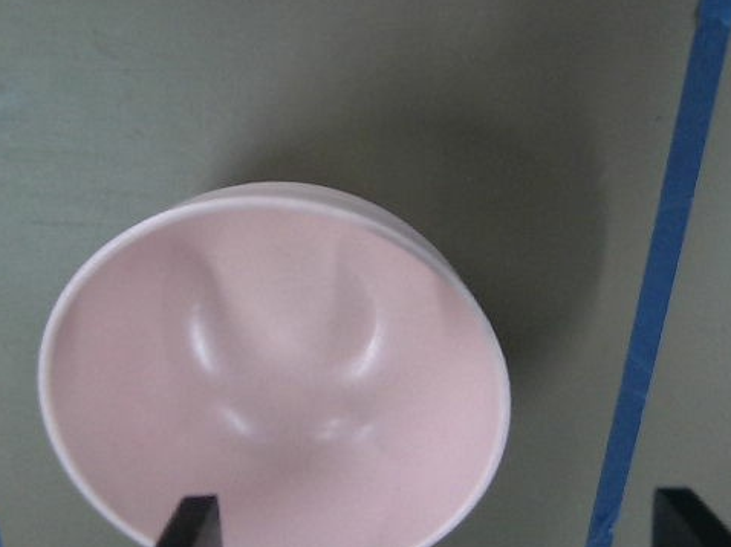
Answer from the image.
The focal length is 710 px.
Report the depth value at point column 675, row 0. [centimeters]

Estimated at 18.5 centimeters.

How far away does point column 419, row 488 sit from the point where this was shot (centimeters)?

It's about 20.8 centimeters away.

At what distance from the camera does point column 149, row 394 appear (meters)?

Approximately 0.217 meters.

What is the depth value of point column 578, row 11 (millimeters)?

Depth: 187 millimeters.

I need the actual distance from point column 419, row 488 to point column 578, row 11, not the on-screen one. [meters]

Approximately 0.141 meters.

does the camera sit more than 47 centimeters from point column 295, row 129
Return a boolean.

False

